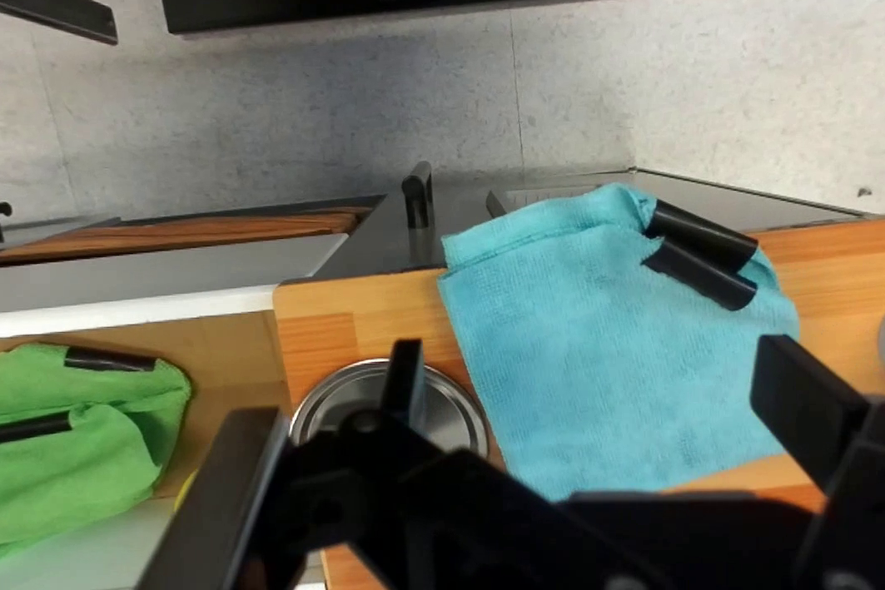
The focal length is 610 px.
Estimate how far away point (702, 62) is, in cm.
83.9
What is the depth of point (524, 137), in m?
0.85
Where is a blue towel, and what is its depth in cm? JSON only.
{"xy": [614, 358], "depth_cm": 31.8}
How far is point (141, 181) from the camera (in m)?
0.84
